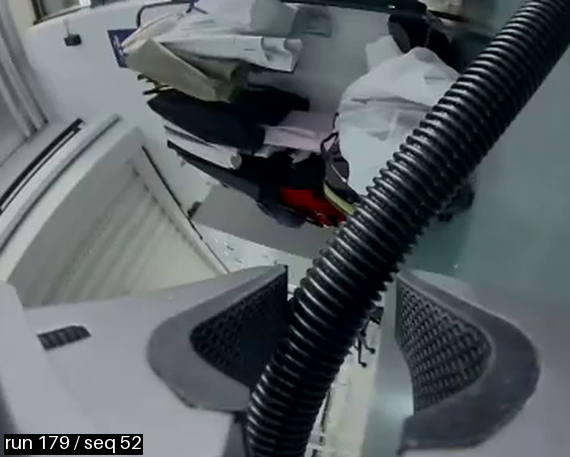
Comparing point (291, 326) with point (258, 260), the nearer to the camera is point (291, 326).
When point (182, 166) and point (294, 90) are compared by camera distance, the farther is point (182, 166).
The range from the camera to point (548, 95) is 19.1cm.
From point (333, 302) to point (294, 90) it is 127.4cm.
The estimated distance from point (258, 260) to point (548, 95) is 227.7cm.
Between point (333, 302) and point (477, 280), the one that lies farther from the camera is point (477, 280).
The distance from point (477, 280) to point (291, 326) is 49.4cm.
